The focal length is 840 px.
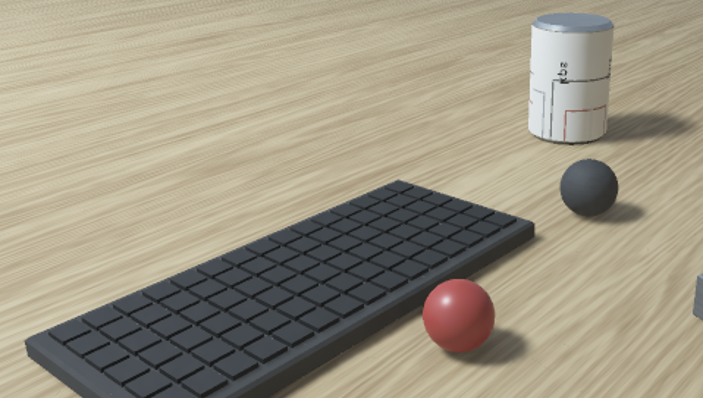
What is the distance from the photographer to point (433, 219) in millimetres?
580

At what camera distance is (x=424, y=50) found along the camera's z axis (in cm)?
113.2

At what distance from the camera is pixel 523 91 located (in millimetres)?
929

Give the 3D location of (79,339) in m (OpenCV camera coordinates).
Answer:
(-0.143, 0.075, 0.460)

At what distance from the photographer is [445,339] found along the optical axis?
1.450ft

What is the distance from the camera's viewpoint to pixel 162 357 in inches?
17.32

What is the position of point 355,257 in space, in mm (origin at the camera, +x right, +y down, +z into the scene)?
(3, 37, 532)

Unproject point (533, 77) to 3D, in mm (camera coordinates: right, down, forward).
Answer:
(168, -113, 760)

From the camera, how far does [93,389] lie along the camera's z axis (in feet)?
1.396

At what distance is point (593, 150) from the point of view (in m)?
0.744

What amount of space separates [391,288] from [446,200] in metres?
0.135

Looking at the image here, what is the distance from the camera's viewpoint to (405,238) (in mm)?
555

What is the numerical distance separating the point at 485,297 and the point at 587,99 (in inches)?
14.00

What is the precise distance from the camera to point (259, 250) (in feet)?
1.802
